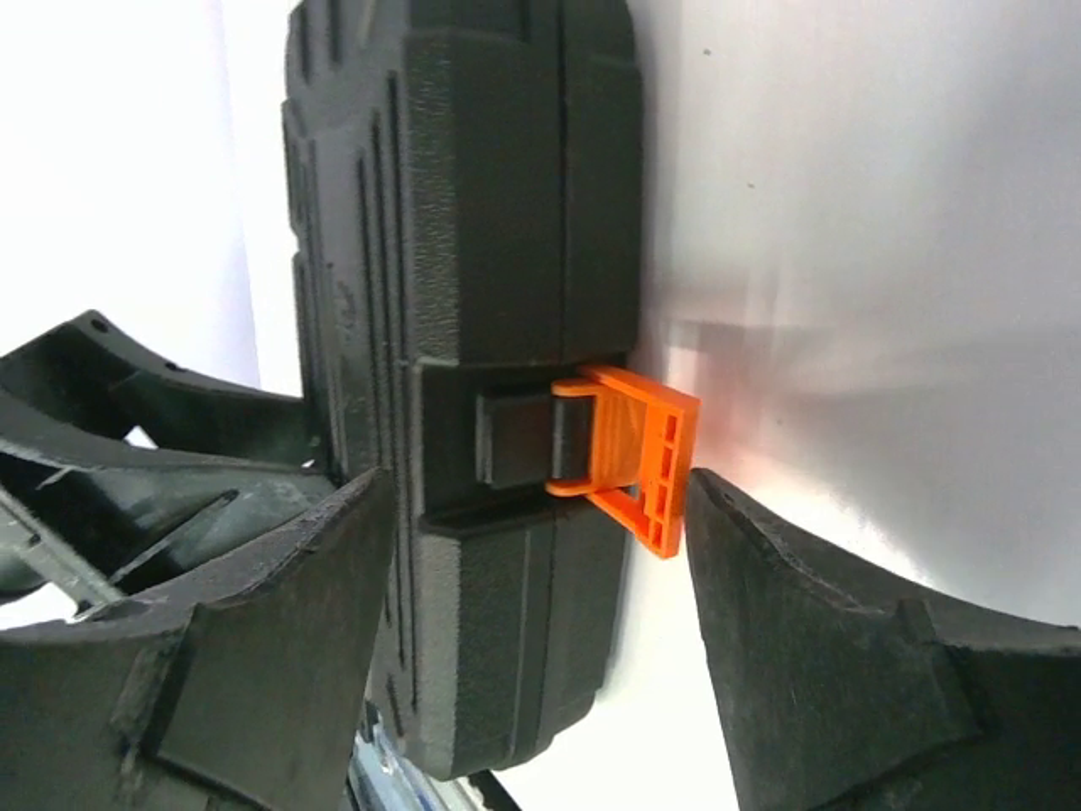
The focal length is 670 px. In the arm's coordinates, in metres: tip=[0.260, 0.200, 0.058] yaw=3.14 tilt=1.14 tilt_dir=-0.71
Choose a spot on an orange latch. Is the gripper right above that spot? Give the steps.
Orange latch: at (654, 418)
Spot straight below the gripper: (709, 436)
Error right in the picture ≈ 0.005 m (as if seen from straight overhead; perspective puts the point's pixel left of the landing spot)
Error up in the picture ≈ 0.010 m
Picture right, in the arm's axes = (cos(yaw), sin(yaw)) = (cos(3.14), sin(3.14)) = (-1.000, 0.002)
Picture up, in the arm's axes = (-sin(yaw), cos(yaw)) = (-0.002, -1.000)
Move = error right · picture right + error up · picture up = 0.005 · (-1.000, 0.002) + 0.010 · (-0.002, -1.000) = (-0.005, -0.010) m
New position = tip + move = (0.260, 0.200) + (-0.005, -0.010) = (0.255, 0.190) m
Length of the move = √((-0.005)² + (-0.010)²) = 0.011 m
Lined up (within 0.02 m)? 0.011 < 0.02, so yes
